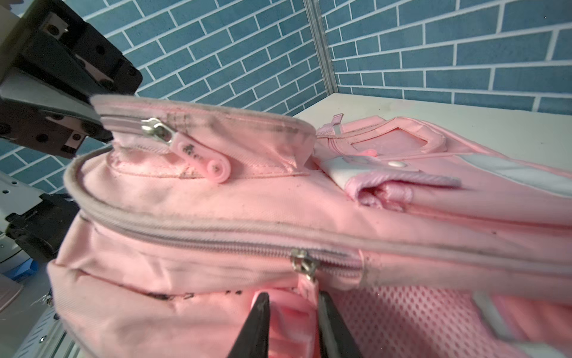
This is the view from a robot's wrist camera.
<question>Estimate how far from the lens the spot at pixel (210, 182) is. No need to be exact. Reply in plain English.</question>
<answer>The camera is 11 centimetres from the spot at pixel (210, 182).</answer>
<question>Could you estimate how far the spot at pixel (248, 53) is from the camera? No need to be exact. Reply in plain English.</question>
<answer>I'd say 64 centimetres.</answer>
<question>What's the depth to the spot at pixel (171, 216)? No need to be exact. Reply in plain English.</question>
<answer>Estimated at 10 centimetres.</answer>
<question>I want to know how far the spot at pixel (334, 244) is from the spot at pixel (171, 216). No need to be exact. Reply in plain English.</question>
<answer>The distance is about 8 centimetres.</answer>
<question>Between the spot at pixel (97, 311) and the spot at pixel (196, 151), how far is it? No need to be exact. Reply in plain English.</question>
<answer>Approximately 10 centimetres.</answer>
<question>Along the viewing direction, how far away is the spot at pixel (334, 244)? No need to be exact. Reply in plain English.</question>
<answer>The depth is 9 centimetres.</answer>
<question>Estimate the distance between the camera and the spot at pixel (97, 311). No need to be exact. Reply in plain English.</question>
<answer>About 11 centimetres from the camera.</answer>
